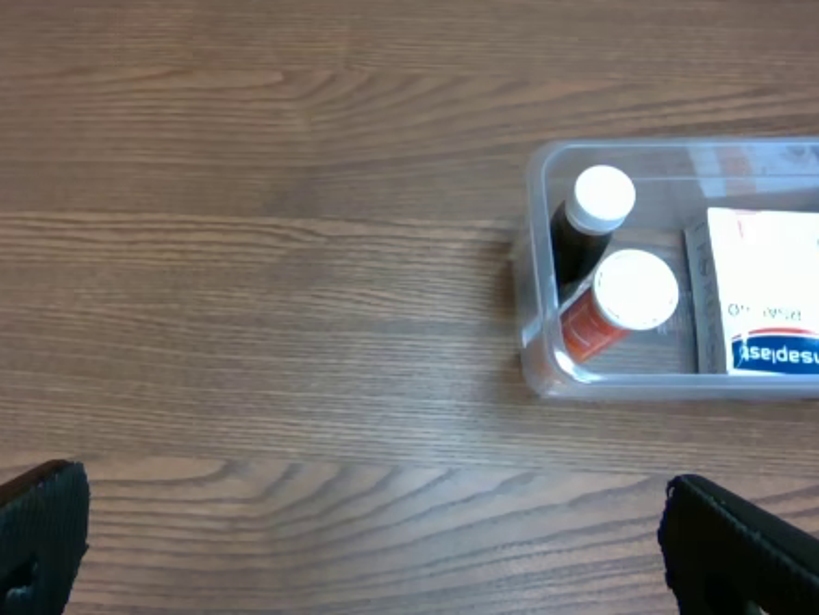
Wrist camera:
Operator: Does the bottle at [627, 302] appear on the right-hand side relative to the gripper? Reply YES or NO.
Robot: YES.
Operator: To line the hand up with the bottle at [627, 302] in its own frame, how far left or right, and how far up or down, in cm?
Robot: Right 10.5 cm, down 4.4 cm.
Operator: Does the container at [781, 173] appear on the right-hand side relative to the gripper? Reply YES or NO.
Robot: YES.
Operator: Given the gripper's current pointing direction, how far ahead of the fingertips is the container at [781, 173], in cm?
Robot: Approximately 26.6 cm.
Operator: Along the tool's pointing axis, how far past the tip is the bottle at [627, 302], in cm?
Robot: Approximately 14.8 cm.
